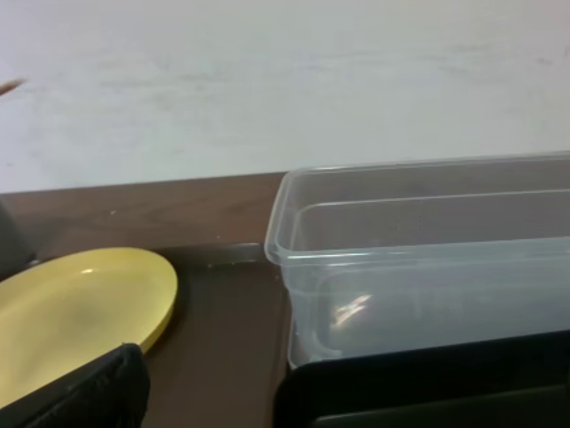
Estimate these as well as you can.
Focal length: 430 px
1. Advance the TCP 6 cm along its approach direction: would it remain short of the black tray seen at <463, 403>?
yes
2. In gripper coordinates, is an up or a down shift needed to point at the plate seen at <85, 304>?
down
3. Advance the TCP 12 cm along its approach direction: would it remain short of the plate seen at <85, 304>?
yes
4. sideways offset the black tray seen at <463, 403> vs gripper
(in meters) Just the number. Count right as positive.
0.072
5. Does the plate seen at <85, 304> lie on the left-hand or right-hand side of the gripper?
left
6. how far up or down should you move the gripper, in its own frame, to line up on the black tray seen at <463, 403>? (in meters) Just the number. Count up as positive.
-0.144
